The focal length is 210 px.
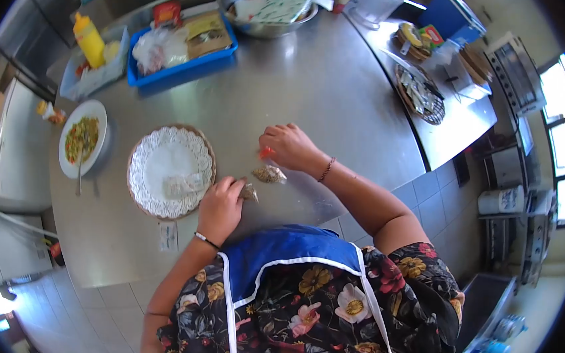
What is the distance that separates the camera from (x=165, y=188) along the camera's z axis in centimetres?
40.2

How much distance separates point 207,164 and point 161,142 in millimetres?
132

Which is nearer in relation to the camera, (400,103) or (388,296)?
(388,296)

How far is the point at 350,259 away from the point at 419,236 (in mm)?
131

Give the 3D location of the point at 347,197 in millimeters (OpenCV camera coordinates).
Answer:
(121, 39, 365)

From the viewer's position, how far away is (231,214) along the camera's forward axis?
0.35 metres

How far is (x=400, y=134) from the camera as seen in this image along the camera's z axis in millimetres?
544

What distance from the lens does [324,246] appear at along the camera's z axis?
0.23 meters

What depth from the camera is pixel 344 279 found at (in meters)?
0.20

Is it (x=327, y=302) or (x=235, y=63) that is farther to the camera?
(x=235, y=63)

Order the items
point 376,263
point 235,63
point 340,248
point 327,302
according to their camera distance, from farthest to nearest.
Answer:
point 235,63
point 340,248
point 376,263
point 327,302

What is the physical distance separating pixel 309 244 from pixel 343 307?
3.32 inches

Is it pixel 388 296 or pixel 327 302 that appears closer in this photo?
pixel 388 296

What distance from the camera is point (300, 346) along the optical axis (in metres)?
0.14

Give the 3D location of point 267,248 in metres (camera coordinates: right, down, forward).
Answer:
(-0.019, 0.095, 0.257)

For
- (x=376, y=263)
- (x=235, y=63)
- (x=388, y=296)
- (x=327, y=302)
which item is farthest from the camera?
(x=235, y=63)

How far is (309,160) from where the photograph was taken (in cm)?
37.4

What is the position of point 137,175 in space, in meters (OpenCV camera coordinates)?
(-0.331, -0.003, 0.386)

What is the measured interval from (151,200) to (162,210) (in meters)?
0.04

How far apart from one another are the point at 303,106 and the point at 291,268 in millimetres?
571

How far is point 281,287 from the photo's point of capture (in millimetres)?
214

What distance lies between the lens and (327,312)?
17.6 cm

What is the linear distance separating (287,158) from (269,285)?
0.23 meters
